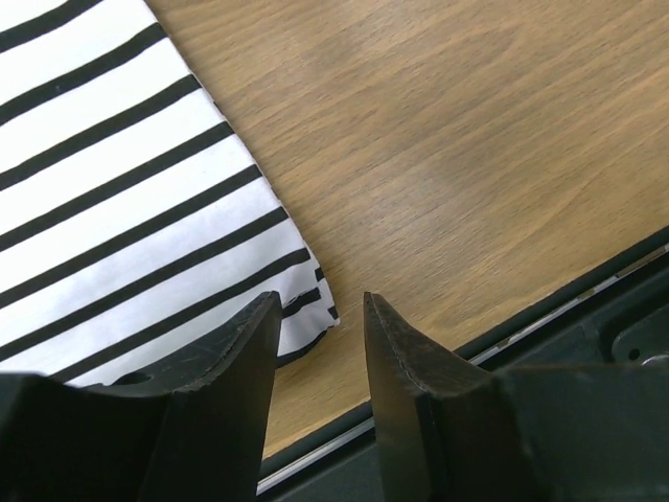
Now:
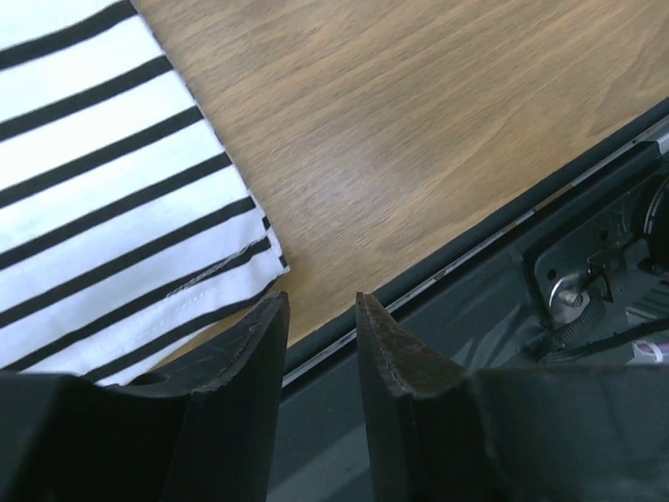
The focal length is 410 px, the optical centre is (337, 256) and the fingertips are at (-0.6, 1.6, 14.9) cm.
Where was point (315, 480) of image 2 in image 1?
out of view
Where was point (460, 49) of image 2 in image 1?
[528, 119]
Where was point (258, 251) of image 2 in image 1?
[308, 302]
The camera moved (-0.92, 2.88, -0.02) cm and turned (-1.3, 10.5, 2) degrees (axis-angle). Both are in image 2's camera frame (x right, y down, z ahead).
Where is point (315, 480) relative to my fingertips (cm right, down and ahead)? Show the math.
Match in image 1: out of view, so can't triangulate
Depth ≈ 20.9 cm
Right of the camera = (x - centre x) × depth / focal length = (315 - 337) × 20.9 / 410 = -1.1 cm
Down from the camera = (y - centre y) × depth / focal length = (480 - 256) × 20.9 / 410 = 11.4 cm
From the fingertips = (right, down, depth) - fingertips = (-1.1, 11.4, 20.9) - (-0.6, 1.6, 14.9) = (-0.5, 9.8, 6.0) cm
Between the fingers? no
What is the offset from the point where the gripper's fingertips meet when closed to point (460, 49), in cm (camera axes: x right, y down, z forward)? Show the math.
Match in image 1: (528, 119)
Lens distortion: small
Without the rotation = (528, 119) rotated by (1.3, -10.5, -2) degrees = (439, 113)
Disparity in y = 113 - 49 = 64 px
Pixels from centre = 113 - 256 = -143 px
Depth = (focal length × move down - pixels from centre × move ahead) / disparity = (410 × 2.88 - (-143) × (-0.02)) / 64 = (1180.8 - 2.86) / 64 = 1177.94 / 64 = 18.4 cm
Right of the camera = (x - centre x) × depth / focal length = (460 - 337) × 18.4 / 410 = 5.5 cm
Down from the camera = (y - centre y) × depth / focal length = (49 - 256) × 18.4 / 410 = -9.3 cm
From the fingertips = (right, down, depth) - fingertips = (5.5, -9.3, 18.4) - (-0.6, 1.6, 14.9) = (6.1, -10.9, 3.5) cm
Between the fingers? no
